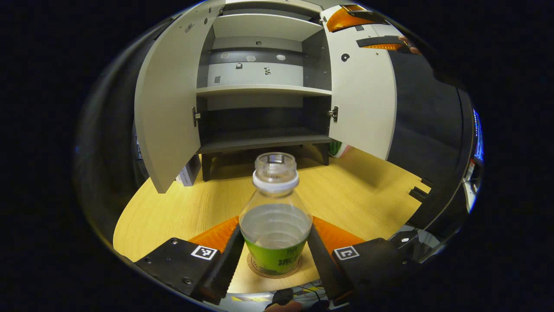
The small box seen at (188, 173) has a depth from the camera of 35cm.
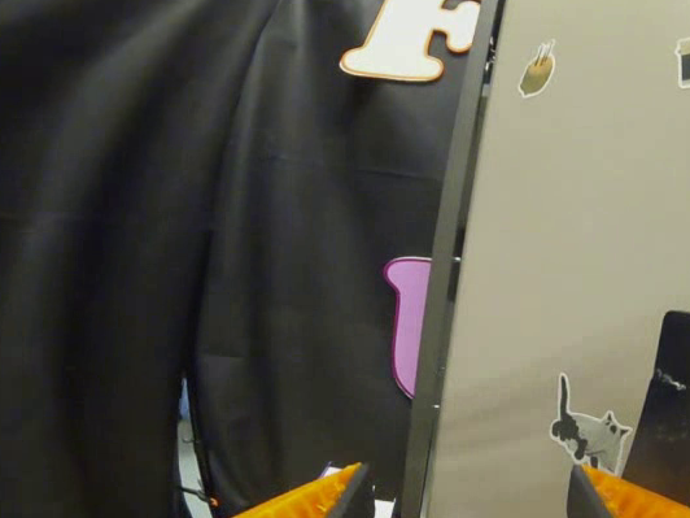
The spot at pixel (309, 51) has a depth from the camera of 68cm.
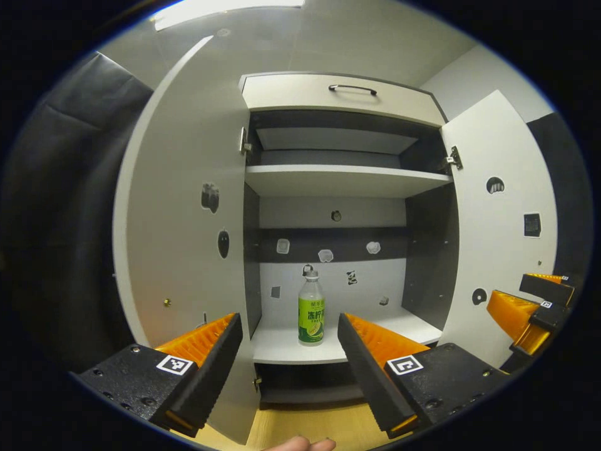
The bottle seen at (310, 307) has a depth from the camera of 38cm.
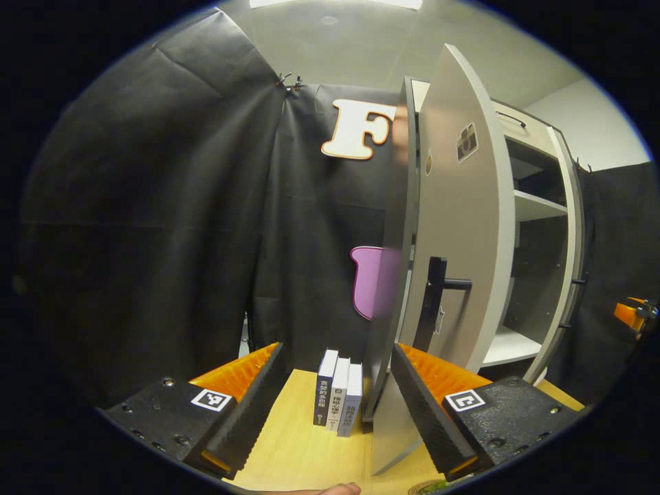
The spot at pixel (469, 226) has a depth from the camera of 16cm.
